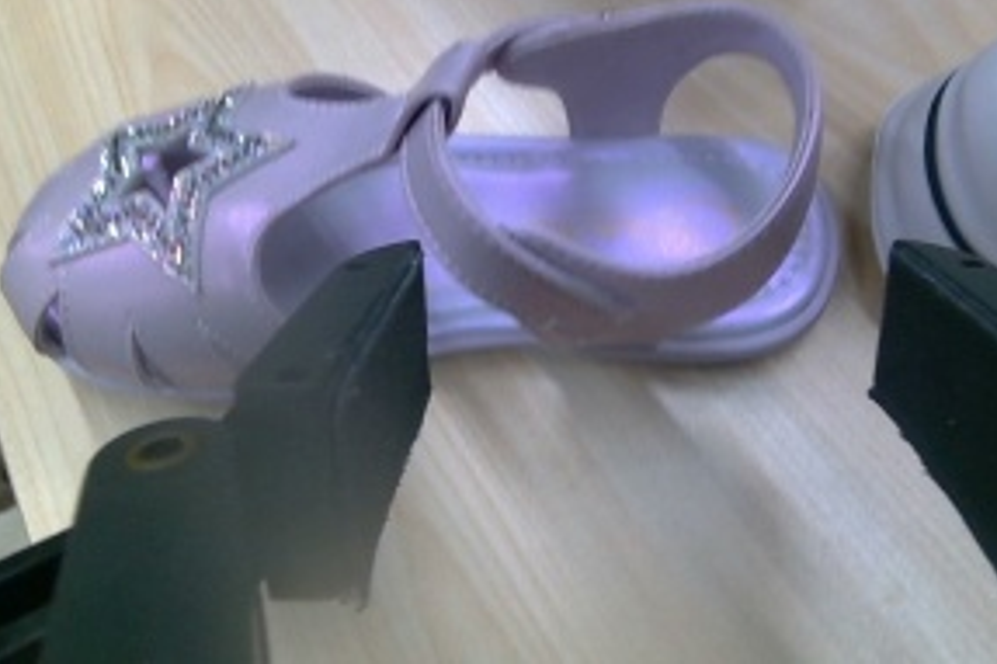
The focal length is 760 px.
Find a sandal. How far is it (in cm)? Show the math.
Location: (262, 196)
Opposite edges: (18, 229), (816, 174)
Size in the image = sqrt((816 - 18)^2 + (229 - 174)^2) = 800 px
Actual size ≈ 15.6 cm
Distance from the camera = focal length * actual size / size in the image = 760 * 15.6 / 800 = 14.8 cm
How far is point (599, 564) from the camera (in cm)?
14.8
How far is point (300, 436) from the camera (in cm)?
6.8
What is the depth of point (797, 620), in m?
0.140
